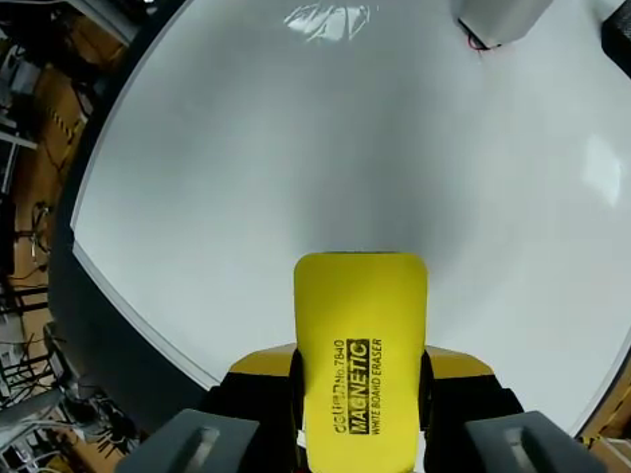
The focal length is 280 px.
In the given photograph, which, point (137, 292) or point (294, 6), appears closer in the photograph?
point (294, 6)

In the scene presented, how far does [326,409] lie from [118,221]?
24.8 centimetres

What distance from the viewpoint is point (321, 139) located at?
18.3cm

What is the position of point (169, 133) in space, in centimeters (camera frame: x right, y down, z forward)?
(-13.0, -8.6, 21.2)

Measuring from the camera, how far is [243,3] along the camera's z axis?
0.662 feet

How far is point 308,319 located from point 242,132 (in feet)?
0.50

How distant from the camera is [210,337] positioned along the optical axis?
20.2 centimetres

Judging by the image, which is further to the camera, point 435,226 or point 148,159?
point 148,159

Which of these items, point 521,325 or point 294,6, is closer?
point 521,325

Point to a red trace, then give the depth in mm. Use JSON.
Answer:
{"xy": [474, 46], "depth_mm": 159}

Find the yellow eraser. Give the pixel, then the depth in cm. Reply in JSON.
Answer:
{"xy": [361, 343], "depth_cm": 9.4}

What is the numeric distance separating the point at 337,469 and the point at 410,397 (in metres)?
0.05

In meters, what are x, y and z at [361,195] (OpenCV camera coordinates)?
(0.029, -0.026, 0.178)

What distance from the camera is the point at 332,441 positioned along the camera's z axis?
9.2 cm

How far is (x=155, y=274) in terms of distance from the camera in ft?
0.70

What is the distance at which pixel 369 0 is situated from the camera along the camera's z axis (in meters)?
0.18

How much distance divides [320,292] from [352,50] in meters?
0.18

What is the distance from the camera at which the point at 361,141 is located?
178 mm

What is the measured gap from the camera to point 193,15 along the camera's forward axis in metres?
0.21
